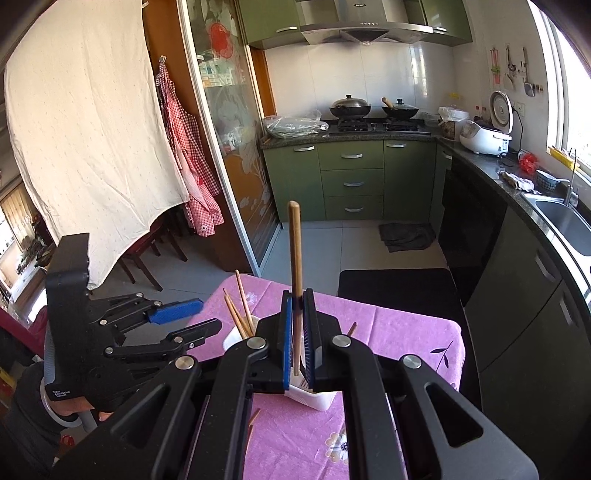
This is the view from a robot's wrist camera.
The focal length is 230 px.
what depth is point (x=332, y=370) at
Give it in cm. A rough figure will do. 7
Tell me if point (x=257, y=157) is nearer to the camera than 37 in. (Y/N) N
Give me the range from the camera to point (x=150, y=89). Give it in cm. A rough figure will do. 82
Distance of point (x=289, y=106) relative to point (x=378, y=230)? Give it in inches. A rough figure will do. 53
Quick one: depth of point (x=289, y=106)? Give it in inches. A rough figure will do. 70
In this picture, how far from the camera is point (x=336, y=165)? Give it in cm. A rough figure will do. 155
